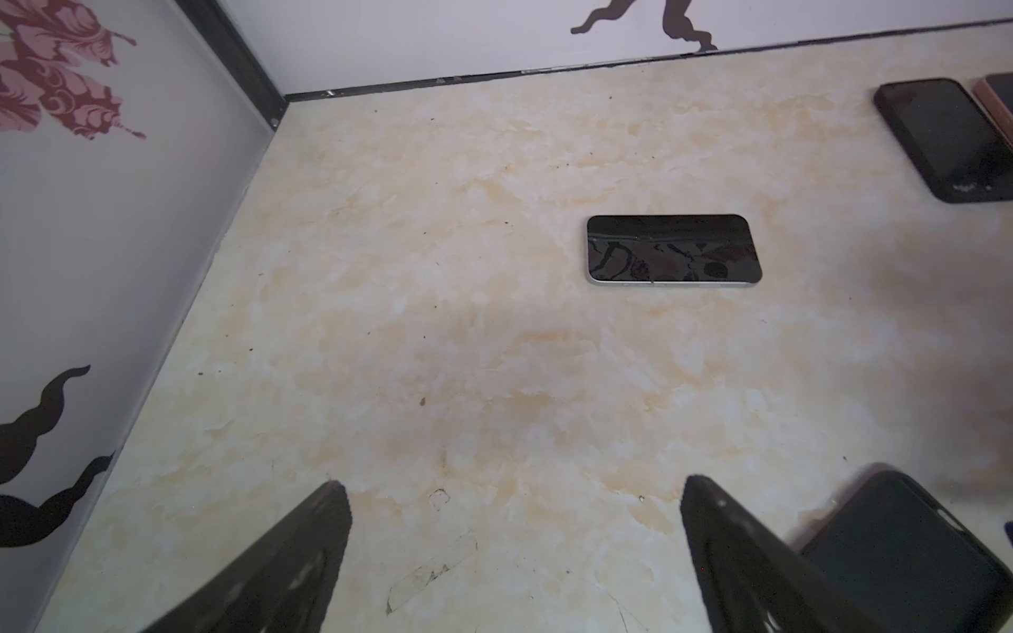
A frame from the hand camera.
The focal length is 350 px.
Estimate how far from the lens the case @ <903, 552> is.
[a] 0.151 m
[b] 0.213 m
[b]
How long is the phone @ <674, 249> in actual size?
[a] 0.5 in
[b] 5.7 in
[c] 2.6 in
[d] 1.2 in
[b]
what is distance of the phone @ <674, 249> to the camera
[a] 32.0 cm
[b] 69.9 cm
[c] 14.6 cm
[a]
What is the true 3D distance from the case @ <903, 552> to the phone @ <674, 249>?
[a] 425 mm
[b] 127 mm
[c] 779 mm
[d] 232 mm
[d]
